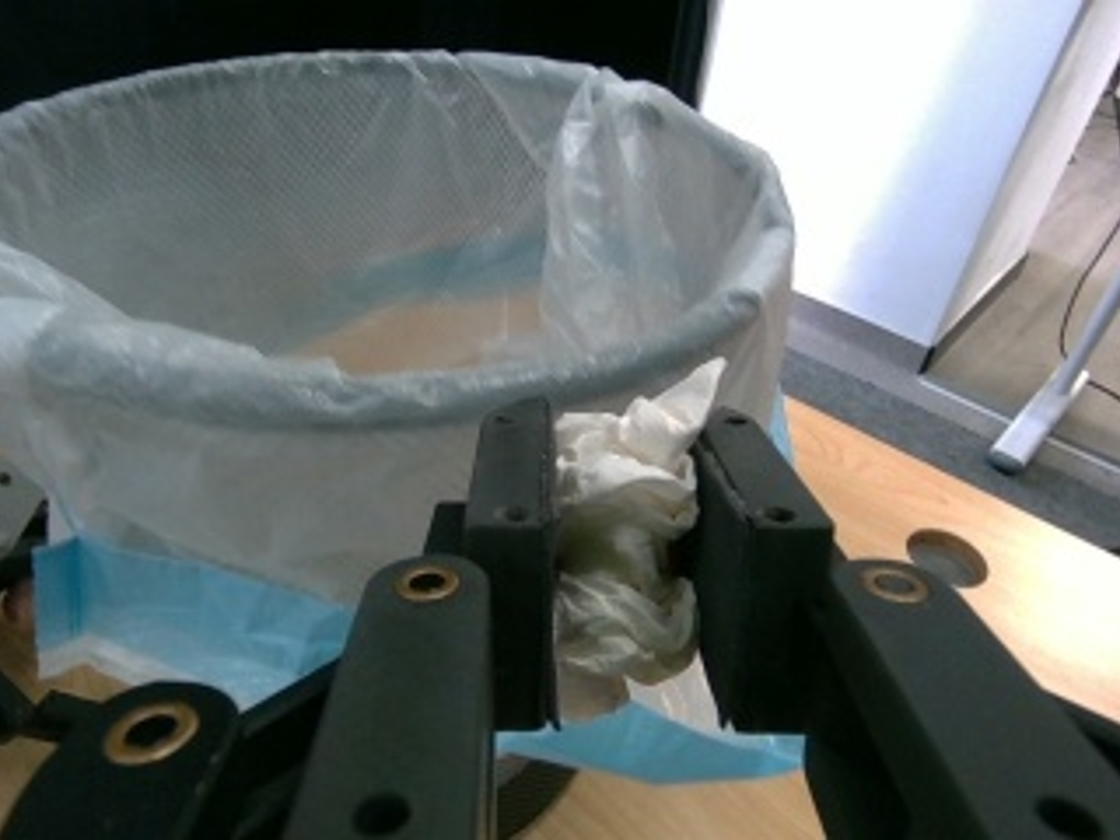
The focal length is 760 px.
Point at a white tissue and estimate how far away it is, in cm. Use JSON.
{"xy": [624, 495], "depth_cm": 9.3}
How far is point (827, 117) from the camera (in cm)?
163.5
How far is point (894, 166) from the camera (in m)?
1.604
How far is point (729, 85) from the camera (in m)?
1.724
